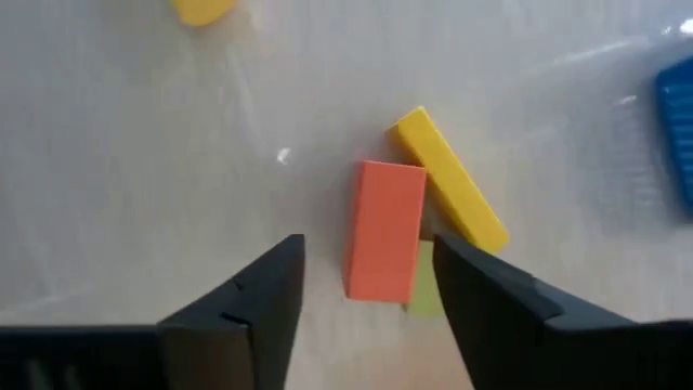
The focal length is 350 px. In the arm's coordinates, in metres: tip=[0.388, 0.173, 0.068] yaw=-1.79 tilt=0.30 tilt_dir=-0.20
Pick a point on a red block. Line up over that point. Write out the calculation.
Red block: pixel (383, 230)
Where the gripper would land: (369, 228)
Error right in the image ≈ 0.006 m
Error up in the image ≈ -0.001 m
Image right, in the arm's axes = (cos(yaw), sin(yaw)) = (cos(-1.79), sin(-1.79)) = (-0.217, -0.976)
Image up, in the arm's axes = (-sin(yaw), cos(yaw)) = (0.976, -0.217)
Move = error right × image right + error up × image up = 0.006 × (-0.217, -0.976) + (-0.001) × (0.976, -0.217) = (-0.002, -0.006) m
Goal = tip + move = (0.388, 0.173) + (-0.002, -0.006) = (0.386, 0.167) m
Distance to move = √((-0.002)² + (-0.006)²) = 0.006 m
Lined up already (within 0.02 m)? 0.006 < 0.02, so yes
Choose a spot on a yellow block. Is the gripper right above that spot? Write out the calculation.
Yellow block: pixel (449, 193)
Where the gripper would land: (369, 228)
Error right in the image ≈ 0.038 m
Error up in the image ≈ 0.016 m
Image right, in the arm's axes = (cos(yaw), sin(yaw)) = (cos(-1.79), sin(-1.79)) = (-0.217, -0.976)
Image up, in the arm's axes = (-sin(yaw), cos(yaw)) = (0.976, -0.217)
Move = error right × image right + error up × image up = 0.038 × (-0.217, -0.976) + 0.016 × (0.976, -0.217) = (0.007, -0.041) m
Goal = tip + move = (0.388, 0.173) + (0.007, -0.041) = (0.395, 0.132) m
Distance to move = √(0.007² + (-0.041)²) = 0.042 m
Lined up (within 0.02 m)? 0.042 ≥ 0.02, so no
